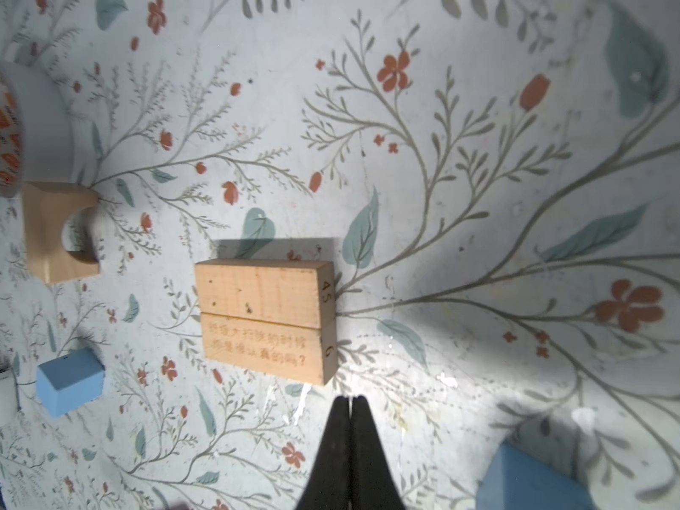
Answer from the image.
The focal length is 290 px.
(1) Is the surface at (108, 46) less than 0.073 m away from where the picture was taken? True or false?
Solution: false
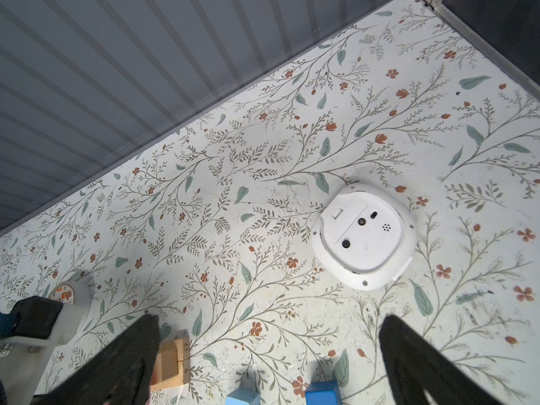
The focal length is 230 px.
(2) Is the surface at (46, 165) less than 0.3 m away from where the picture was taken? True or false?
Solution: false
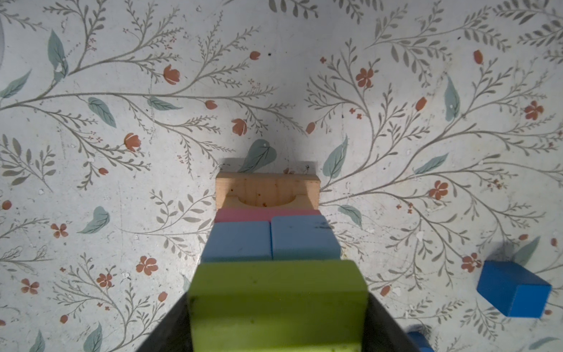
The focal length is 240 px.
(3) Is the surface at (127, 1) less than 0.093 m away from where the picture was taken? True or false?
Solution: false
